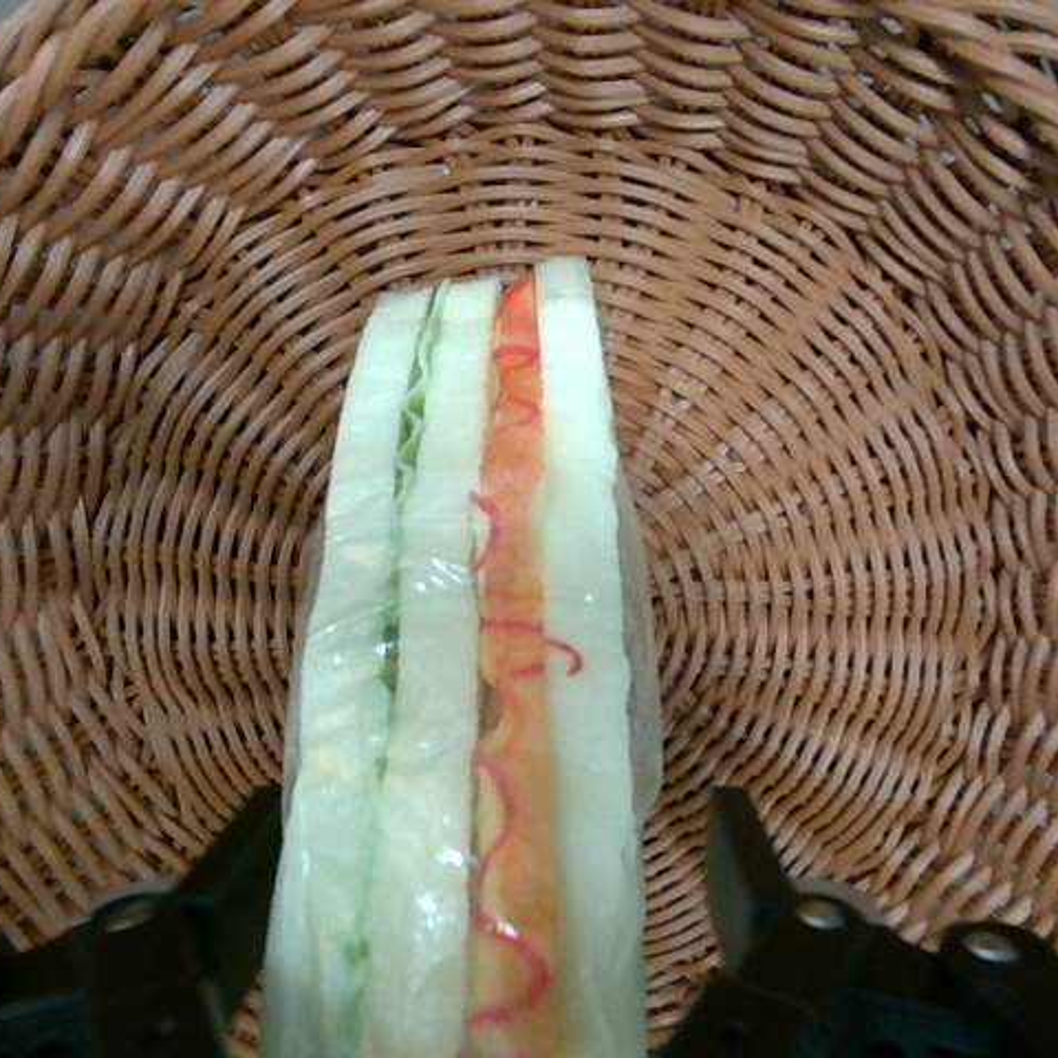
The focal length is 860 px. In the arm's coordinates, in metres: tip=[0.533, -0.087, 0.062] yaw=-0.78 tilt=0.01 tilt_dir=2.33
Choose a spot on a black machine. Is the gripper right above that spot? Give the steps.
Black machine: pixel (148, 979)
Going straight down, the gripper lands at: (509, 814)
Error right in the image ≈ -0.036 m
Error up in the image ≈ 0.015 m (as if seen from straight overhead; perspective puts the point's pixel below the landing spot)
Image right, in the arm's axes = (cos(yaw), sin(yaw)) = (cos(-0.78), sin(-0.78)) = (0.711, -0.703)
Image up, in the arm's axes = (-sin(yaw), cos(yaw)) = (0.703, 0.711)
Move = error right * image right + error up * image up = -0.036 * (0.711, -0.703) + 0.015 * (0.703, 0.711) = (-0.015, 0.036) m
Target = tip + move = (0.533, -0.087) + (-0.015, 0.036) = (0.518, -0.051) m
Distance to move = sqrt((-0.015)^2 + 0.036^2) = 0.039 m
Lined up (within 0.02 m)? 0.039 >= 0.02, so no
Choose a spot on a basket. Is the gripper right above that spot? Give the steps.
Basket: pixel (935, 309)
Going straight down, the gripper lands at: (509, 814)
Error right in the image ≈ 0.095 m
Error up in the image ≈ 0.098 m
Image right, in the arm's axes = (cos(yaw), sin(yaw)) = (cos(-0.78), sin(-0.78)) = (0.711, -0.703)
Image up, in the arm's axes = (-sin(yaw), cos(yaw)) = (0.703, 0.711)
Move = error right * image right + error up * image up = 0.095 * (0.711, -0.703) + 0.098 * (0.703, 0.711) = (0.136, 0.003) m
Target = tip + move = (0.533, -0.087) + (0.136, 0.003) = (0.669, -0.084) m
Distance to move = sqrt(0.136^2 + 0.003^2) = 0.136 m
Lined up (within 0.02 m)? 0.136 >= 0.02, so no
